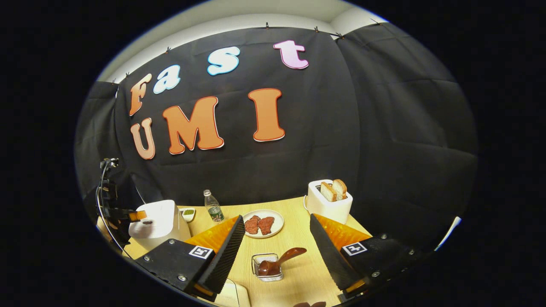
<question>Need depth of the surface at (164,130) from the camera. Roughly is fine.</question>
<answer>0.60m.</answer>
<question>the surface at (258,137) further than 0.4m from cam</question>
<answer>Yep.</answer>
<question>The surface at (183,133) is it farther from camera than the surface at (288,225)?</question>
<answer>Yep.</answer>
<question>How far back from the lens is the surface at (323,178)? Roughly is fine.</question>
<answer>0.76m.</answer>
<question>How far back from the lens is the surface at (354,170)? Roughly is fine.</question>
<answer>0.77m.</answer>
